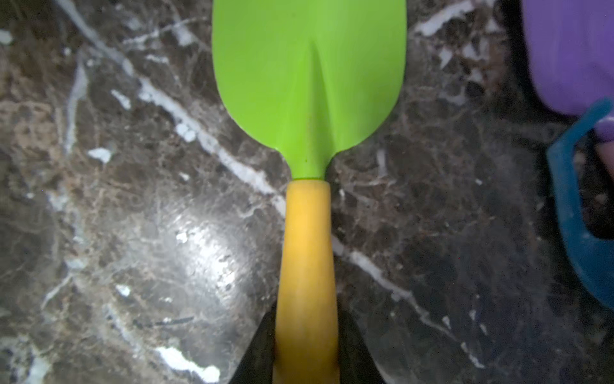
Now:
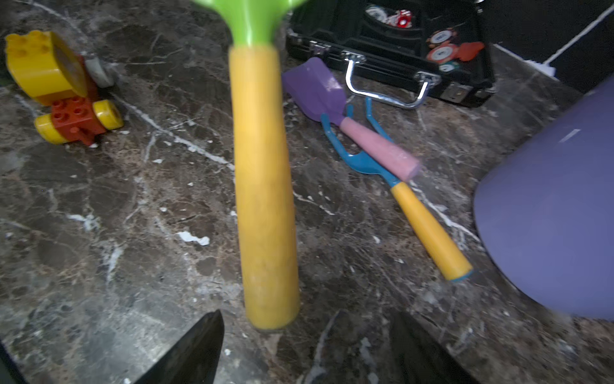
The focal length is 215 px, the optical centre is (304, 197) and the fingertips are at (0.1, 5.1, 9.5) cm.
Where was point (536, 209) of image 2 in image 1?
out of view
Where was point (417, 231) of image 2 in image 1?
out of view
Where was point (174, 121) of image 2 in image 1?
[134, 19]
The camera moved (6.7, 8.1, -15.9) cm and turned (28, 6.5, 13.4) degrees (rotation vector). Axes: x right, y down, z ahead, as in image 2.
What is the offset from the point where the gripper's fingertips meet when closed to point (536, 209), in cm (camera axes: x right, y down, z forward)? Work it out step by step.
Same point in image 1: out of view, so can't triangulate
Estimated depth ≈ 17.4 cm
Right of the camera = (x - centre x) × depth / focal length = (536 - 304) × 17.4 / 215 = 18.8 cm
Down from the camera = (y - centre y) × depth / focal length = (209 - 197) × 17.4 / 215 = 1.0 cm
Offset = (right, down, depth) - fingertips = (18.8, 1.0, 17.4) - (0.1, 5.1, 9.5) = (18.7, -4.1, 7.9) cm
Between the fingers? no
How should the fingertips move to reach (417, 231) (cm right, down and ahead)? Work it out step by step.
Same point in image 1: out of view, so can't triangulate
Estimated depth ≈ 22.1 cm
Right of the camera ≈ 11.7 cm
Down from the camera ≈ 3.3 cm
Offset = (right, down, depth) - fingertips = (11.7, 3.3, 22.1) - (0.1, 5.1, 9.5) = (11.6, -1.8, 12.6) cm
Between the fingers? no
